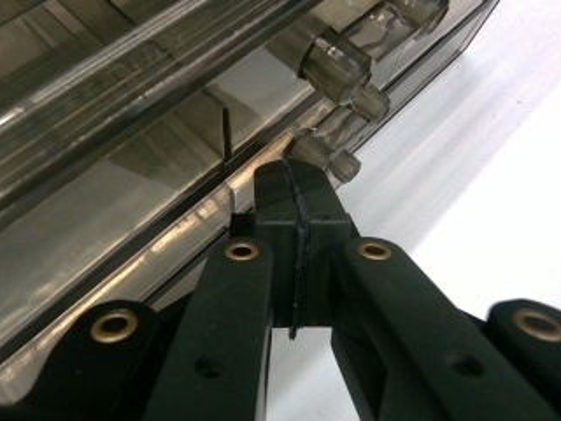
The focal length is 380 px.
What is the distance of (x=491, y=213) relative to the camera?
0.165 meters

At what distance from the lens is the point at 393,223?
15.9 centimetres

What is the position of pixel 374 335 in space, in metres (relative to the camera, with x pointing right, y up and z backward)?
(0.015, -0.021, -0.064)

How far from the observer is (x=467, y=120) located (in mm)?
183

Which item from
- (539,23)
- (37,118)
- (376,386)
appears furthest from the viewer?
(539,23)

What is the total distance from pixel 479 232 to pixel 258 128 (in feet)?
0.394

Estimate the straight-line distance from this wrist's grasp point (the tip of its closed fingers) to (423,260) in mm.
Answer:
70

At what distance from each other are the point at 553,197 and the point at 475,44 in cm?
8.8

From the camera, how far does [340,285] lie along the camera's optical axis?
7.7 cm

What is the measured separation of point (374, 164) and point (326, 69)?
10.3 centimetres

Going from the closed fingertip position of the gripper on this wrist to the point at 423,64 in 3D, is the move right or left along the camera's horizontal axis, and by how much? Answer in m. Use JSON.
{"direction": "right", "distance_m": 0.053}

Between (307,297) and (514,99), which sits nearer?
(307,297)

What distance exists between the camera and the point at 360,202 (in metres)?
0.161

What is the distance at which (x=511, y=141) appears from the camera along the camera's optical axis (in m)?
0.181

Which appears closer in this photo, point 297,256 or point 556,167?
point 297,256

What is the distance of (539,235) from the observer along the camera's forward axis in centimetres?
16.4

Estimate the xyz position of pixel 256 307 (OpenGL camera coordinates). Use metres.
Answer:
(-0.004, -0.016, -0.062)

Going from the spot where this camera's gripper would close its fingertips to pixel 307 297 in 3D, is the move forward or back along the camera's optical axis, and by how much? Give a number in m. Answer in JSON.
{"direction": "back", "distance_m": 0.027}

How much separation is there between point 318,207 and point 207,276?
0.032 m

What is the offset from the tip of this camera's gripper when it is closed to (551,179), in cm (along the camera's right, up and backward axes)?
(11.7, 1.6, -6.3)

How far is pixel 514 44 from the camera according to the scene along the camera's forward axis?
20.5 centimetres

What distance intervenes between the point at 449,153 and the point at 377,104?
0.306ft

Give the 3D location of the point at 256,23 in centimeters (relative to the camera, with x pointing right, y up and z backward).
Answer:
(-0.4, 2.7, -5.5)

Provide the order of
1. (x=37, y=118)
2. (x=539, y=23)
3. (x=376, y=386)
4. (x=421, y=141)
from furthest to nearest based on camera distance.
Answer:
(x=539, y=23)
(x=421, y=141)
(x=376, y=386)
(x=37, y=118)

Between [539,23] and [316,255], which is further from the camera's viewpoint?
[539,23]

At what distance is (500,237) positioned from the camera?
0.529 ft

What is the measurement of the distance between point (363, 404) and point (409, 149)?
127 mm
